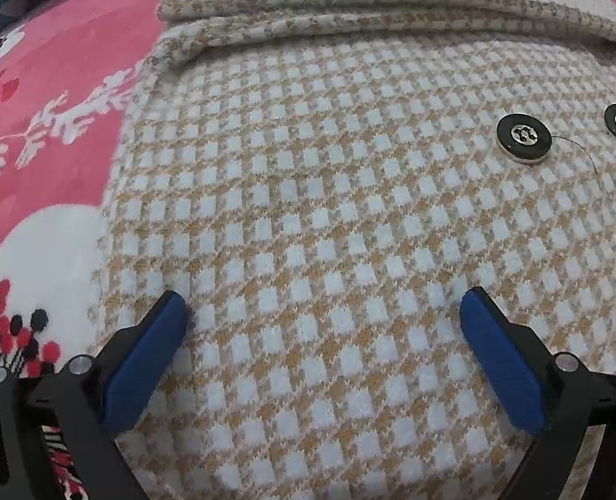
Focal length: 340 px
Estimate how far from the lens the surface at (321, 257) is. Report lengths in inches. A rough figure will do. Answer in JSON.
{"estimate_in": 4}
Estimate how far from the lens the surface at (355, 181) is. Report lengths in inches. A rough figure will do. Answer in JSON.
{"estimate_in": 5}
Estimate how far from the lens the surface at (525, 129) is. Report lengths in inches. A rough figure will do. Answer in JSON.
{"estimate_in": 5}
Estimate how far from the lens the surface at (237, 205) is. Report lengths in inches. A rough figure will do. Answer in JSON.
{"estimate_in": 5}
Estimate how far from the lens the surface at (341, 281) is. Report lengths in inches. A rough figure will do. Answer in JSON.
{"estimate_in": 4}
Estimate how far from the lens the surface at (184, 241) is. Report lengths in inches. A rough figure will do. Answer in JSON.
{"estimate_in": 4}
